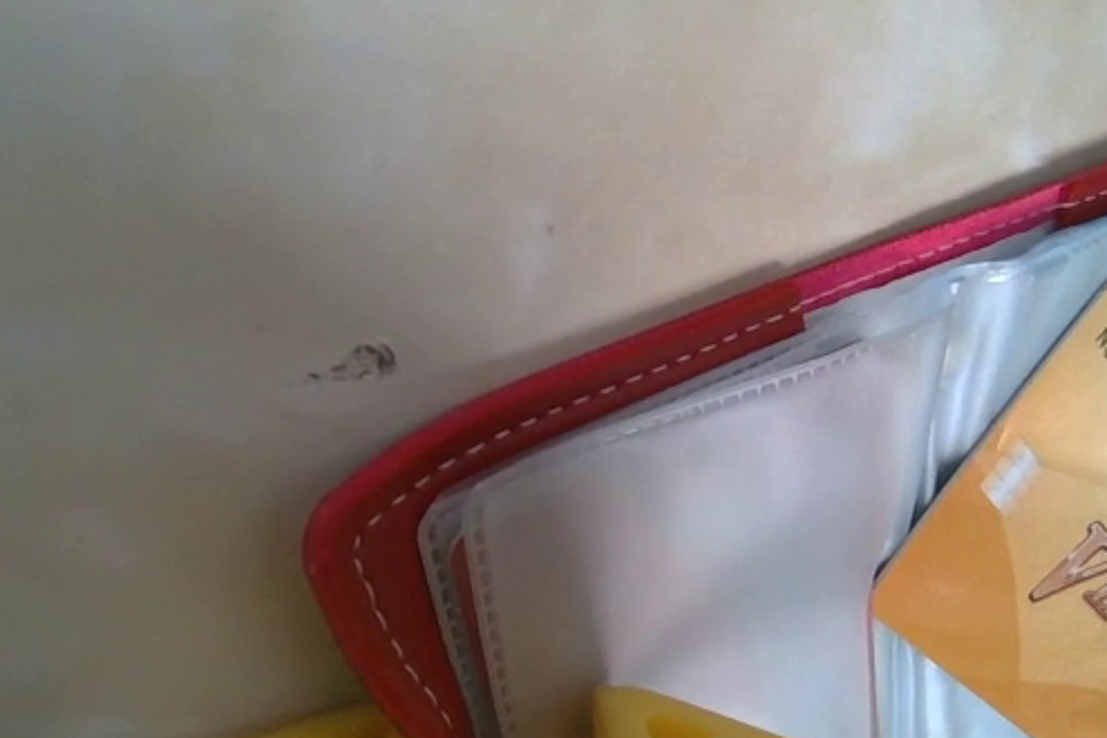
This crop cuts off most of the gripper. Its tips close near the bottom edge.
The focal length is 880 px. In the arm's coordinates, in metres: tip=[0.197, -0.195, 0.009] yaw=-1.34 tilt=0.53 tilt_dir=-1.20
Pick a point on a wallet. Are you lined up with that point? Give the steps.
Wallet: at (669, 513)
Spot straight below the gripper: (525, 724)
Offset right in the image ≈ 0.015 m
Offset up in the image ≈ 0.023 m
Image right, in the arm's axes = (cos(yaw), sin(yaw)) = (cos(-1.34), sin(-1.34)) = (0.229, -0.973)
Image up, in the arm's axes = (-sin(yaw), cos(yaw)) = (0.973, 0.229)
Move = offset right × image right + offset up × image up = 0.015 × (0.229, -0.973) + 0.023 × (0.973, 0.229) = (0.026, -0.009) m
Target = tip + move = (0.197, -0.195) + (0.026, -0.009) = (0.223, -0.204) m
Distance to move = √(0.026² + (-0.009)²) = 0.028 m
Lined up (within 0.02 m)? 0.028 ≥ 0.02, so no
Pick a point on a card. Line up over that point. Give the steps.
Card: at (1072, 575)
Spot straight below the gripper: (525, 724)
Offset right in the image ≈ 0.088 m
Offset up in the image ≈ -0.004 m
Image right, in the arm's axes = (cos(yaw), sin(yaw)) = (cos(-1.34), sin(-1.34)) = (0.229, -0.973)
Image up, in the arm's axes = (-sin(yaw), cos(yaw)) = (0.973, 0.229)
Move = offset right × image right + offset up × image up = 0.088 × (0.229, -0.973) + (-0.004) × (0.973, 0.229) = (0.016, -0.087) m
Target = tip + move = (0.197, -0.195) + (0.016, -0.087) = (0.213, -0.282) m
Distance to move = √(0.016² + (-0.087)²) = 0.088 m
Lined up to begin with (within 0.02 m)? 0.088 ≥ 0.02, so no
